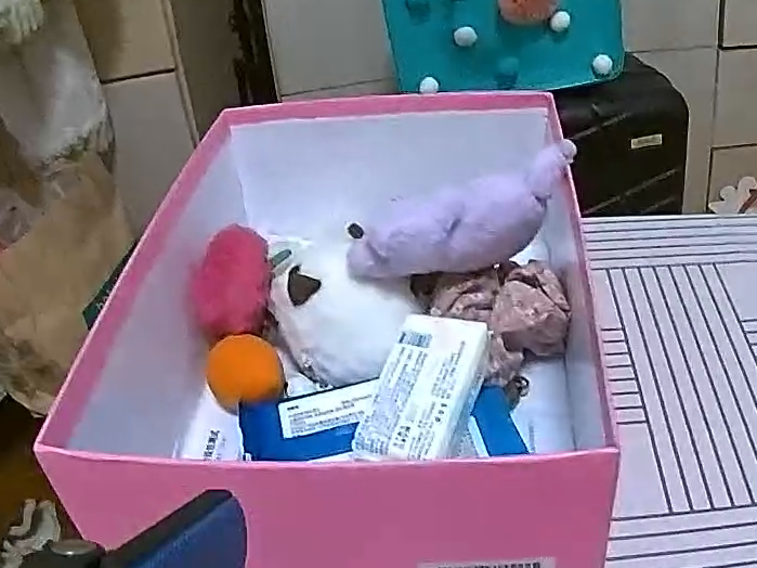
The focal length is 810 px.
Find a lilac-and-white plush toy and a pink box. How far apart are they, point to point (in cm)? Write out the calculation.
Lilac-and-white plush toy: at (477, 224), depth ≈ 38.4 cm
Pink box: at (338, 538), depth ≈ 26.7 cm
Difference in the image plane ≈ 12.7 cm
Depth difference = 38.4 - 26.7 = 11.7 cm
Total distance = √(difference in the image plane² + depth difference²) = √(12.7² + 11.7²) = 17.3 cm
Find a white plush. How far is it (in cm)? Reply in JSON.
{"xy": [344, 327], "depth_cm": 39.4}
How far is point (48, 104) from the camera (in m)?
1.077
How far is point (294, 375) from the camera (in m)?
0.415
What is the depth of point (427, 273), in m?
0.423
